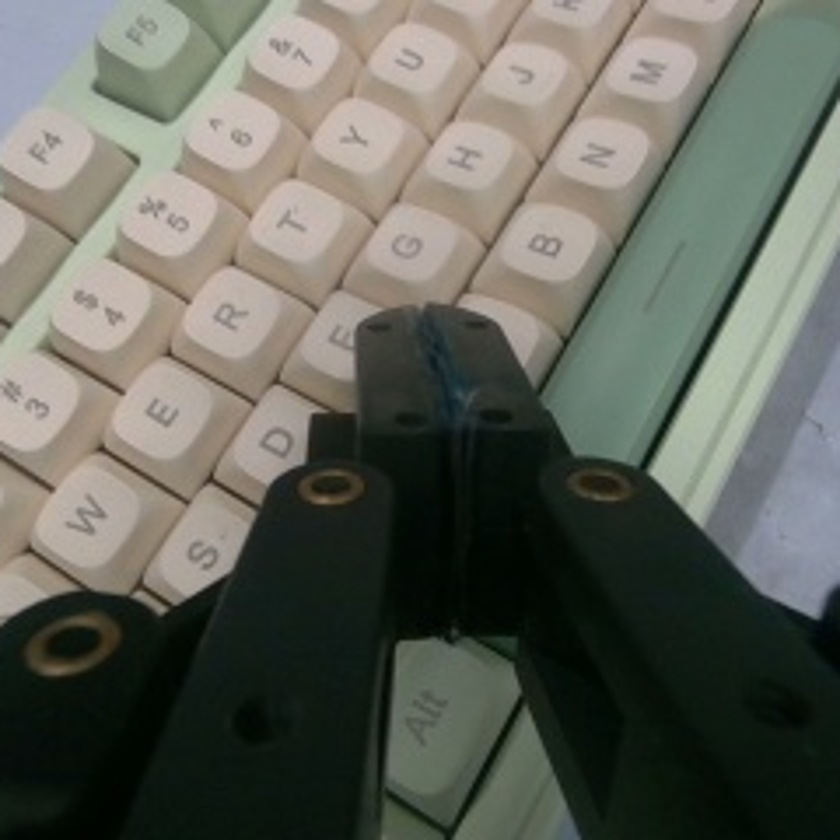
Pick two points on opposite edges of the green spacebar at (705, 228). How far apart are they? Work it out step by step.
Physical span ≈ 1.7 cm
Endpoints: (652, 200), (751, 252)
Span in the image = √((751 − 652)² + (252 − 200)²) = 112 px
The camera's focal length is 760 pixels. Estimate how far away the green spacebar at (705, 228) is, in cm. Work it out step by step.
Depth = focal length × physical span / span in the image = 760 × 1.7 / 112 = 11.5 cm
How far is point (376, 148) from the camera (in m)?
0.128
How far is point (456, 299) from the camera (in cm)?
12.1
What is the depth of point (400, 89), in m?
0.131
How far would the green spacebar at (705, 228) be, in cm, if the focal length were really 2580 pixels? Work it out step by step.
Depth = focal length × physical span / span in the image = 2580 × 1.7 / 112 = 39.2 cm
